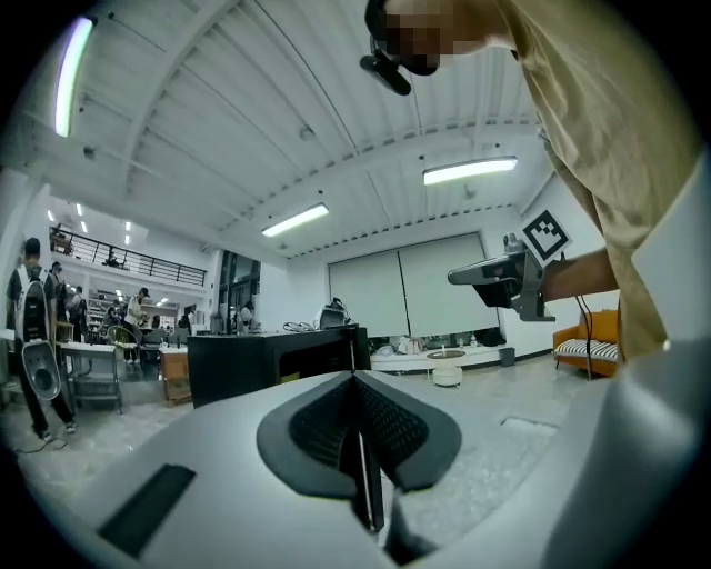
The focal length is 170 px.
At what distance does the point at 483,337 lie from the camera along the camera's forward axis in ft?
8.704

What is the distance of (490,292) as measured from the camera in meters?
0.262

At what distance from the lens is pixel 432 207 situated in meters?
2.629

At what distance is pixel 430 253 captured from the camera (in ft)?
10.578

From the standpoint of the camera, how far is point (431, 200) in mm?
2453

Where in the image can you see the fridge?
(272, 361)

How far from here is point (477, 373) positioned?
2.248 m

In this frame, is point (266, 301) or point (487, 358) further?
point (266, 301)

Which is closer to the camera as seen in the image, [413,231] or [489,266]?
[489,266]

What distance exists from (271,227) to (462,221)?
11.114ft

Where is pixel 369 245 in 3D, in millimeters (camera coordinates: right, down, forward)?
(312, -907, 3463)

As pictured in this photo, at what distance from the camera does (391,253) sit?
349.3cm

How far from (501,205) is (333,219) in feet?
10.687

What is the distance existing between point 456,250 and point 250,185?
3.668 m

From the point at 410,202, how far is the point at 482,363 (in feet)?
10.327

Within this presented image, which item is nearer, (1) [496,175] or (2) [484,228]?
(1) [496,175]

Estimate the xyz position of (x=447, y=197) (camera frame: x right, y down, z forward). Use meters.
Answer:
(1.521, -1.495, 2.362)

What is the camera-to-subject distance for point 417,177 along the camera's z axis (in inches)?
77.77
